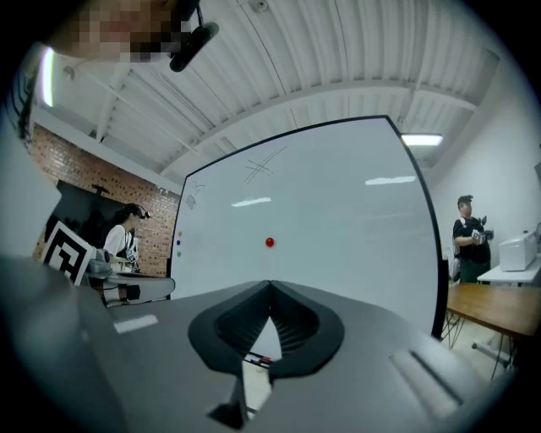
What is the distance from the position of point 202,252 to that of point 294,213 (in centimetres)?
44.5

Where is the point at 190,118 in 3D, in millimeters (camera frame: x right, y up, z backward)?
(-1129, 1360, -1364)

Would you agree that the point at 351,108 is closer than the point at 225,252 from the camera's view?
No

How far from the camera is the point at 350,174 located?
0.362m

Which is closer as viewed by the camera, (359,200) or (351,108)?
(359,200)

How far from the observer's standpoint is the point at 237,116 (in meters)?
1.413

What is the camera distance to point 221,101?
1.231 meters

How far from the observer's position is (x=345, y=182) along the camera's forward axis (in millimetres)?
364

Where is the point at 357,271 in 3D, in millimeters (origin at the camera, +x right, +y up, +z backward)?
(232, -148, -287)

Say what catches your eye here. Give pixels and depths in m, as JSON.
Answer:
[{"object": "magnet", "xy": [269, 242], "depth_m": 0.415}]

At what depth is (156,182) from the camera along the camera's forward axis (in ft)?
6.554

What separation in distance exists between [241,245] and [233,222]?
10.1cm

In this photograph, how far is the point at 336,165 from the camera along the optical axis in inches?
15.32

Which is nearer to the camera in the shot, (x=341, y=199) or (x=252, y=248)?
(x=341, y=199)

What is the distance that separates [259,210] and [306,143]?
32.6 centimetres

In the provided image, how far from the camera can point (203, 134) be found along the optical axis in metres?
1.646

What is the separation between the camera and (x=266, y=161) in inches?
20.37

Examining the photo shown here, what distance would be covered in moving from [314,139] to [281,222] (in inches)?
14.05
